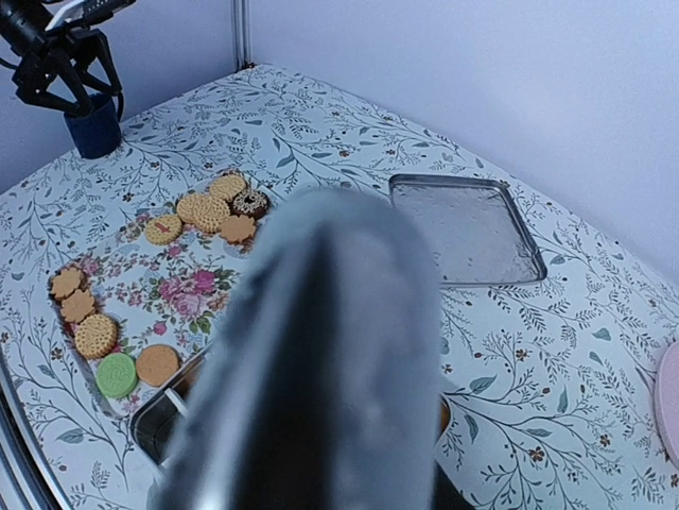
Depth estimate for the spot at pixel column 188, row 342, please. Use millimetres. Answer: Approx. 314 mm
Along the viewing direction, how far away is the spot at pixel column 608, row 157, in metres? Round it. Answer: Approx. 0.42 m
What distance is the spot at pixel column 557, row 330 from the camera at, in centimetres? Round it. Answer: Approx. 35 cm
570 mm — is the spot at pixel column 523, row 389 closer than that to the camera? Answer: Yes
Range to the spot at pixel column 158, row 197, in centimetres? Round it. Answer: Approx. 44 cm
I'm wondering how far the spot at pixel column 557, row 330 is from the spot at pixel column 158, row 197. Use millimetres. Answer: Approx. 527 mm
